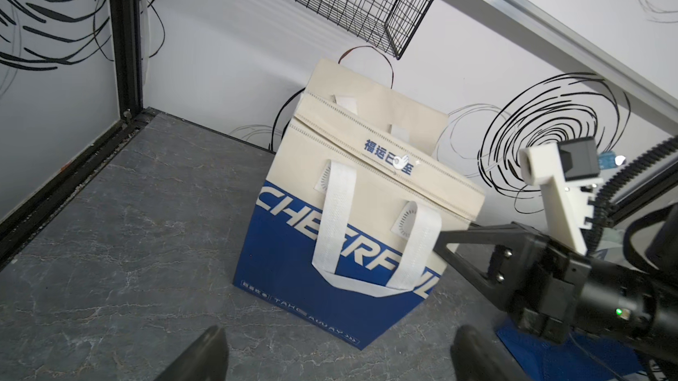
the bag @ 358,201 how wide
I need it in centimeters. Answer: Probably around 19.1 cm.
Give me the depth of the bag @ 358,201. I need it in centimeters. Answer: The bag @ 358,201 sits about 25.1 cm away.
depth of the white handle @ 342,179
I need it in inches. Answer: Depth: 9.7 in.
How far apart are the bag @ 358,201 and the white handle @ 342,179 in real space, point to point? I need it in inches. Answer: Close to 1.0 in.
